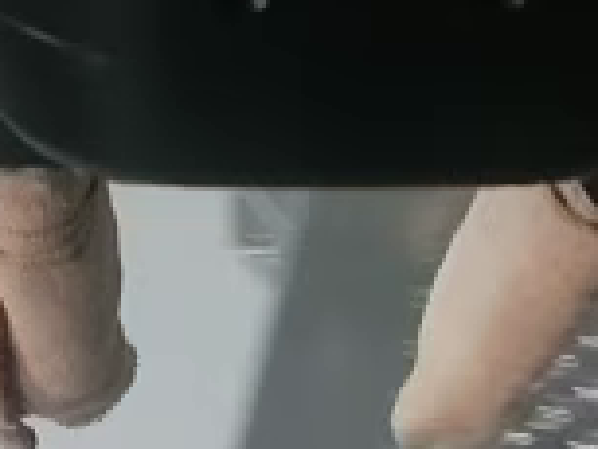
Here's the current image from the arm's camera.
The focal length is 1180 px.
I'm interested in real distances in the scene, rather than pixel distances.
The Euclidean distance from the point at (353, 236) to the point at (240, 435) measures 0.088 m.
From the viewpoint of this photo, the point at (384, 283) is 0.403 m away.
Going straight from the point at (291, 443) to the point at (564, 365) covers 0.091 m.
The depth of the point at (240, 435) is 0.365 m.
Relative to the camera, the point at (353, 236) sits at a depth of 0.416 m.
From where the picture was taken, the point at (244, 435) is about 0.365 m away.
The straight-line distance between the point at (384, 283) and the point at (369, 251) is 0.014 m.
